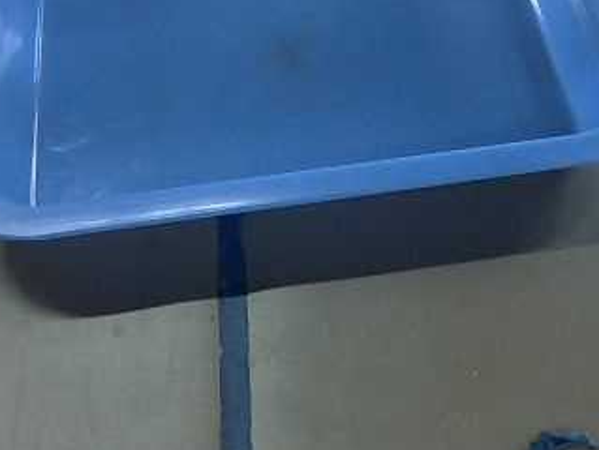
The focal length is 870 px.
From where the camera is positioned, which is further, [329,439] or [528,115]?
[528,115]

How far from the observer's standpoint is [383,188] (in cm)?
30.0

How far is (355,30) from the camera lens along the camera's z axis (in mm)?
390

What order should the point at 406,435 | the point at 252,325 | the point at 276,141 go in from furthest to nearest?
the point at 276,141 > the point at 252,325 > the point at 406,435

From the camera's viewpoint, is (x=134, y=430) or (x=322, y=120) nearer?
(x=134, y=430)

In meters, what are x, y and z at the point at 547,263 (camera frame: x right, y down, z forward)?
(0.091, 0.014, 0.316)

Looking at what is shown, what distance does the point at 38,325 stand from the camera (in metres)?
0.317

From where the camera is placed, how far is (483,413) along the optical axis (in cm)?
28.5

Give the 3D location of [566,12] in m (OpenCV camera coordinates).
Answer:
(0.112, -0.090, 0.361)

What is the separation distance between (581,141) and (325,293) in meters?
0.106

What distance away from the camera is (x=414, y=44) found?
0.383 m

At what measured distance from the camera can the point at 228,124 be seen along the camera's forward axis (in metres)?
0.363

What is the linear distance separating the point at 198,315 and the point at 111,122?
0.326 ft

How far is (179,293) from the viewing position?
0.320m

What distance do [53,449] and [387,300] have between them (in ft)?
0.400

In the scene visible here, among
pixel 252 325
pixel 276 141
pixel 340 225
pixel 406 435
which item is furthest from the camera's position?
pixel 276 141

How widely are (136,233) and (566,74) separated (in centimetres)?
18.5

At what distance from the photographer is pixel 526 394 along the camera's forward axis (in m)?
0.287

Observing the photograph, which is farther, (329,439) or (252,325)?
(252,325)

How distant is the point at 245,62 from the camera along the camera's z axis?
383 mm

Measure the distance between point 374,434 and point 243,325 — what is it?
6.2 centimetres

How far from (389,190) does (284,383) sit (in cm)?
7.5

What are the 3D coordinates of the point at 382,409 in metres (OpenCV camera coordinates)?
(0.027, 0.062, 0.289)
